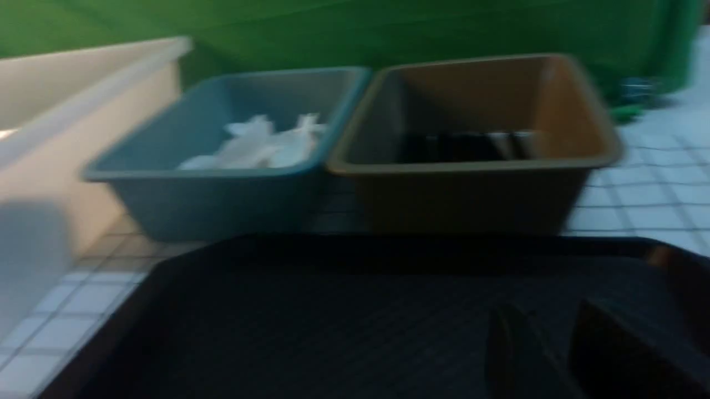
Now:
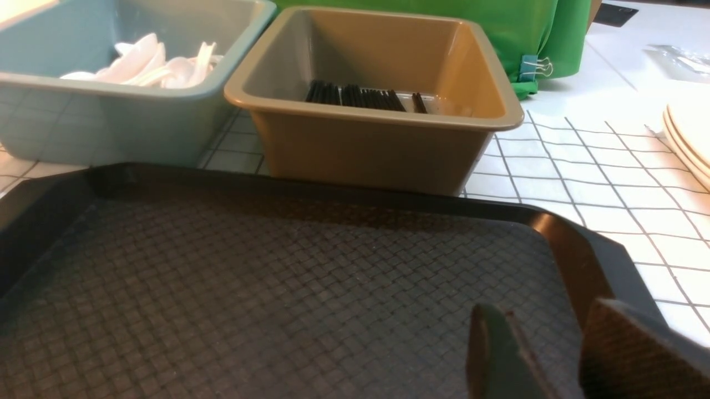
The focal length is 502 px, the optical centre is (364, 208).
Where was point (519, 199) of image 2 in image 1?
[630, 231]
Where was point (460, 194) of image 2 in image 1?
[564, 232]
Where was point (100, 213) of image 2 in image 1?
[222, 282]
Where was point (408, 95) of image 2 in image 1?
[503, 134]
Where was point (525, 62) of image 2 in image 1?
[627, 85]
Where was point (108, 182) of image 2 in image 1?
[228, 254]
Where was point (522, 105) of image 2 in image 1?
[626, 131]
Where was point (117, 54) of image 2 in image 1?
[230, 135]
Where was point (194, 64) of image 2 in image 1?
[297, 136]
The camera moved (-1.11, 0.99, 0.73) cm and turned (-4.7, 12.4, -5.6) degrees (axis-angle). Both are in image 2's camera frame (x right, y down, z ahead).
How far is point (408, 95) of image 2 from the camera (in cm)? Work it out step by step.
Match in image 1: (503, 134)
Lens distortion: small
Without the rotation = (503, 134) rotated by (4.7, -12.4, 5.6) degrees = (401, 103)
Shift in y = 103 - 95 = 8 px, too small to triangulate
Depth by eye ≈ 64.1 cm
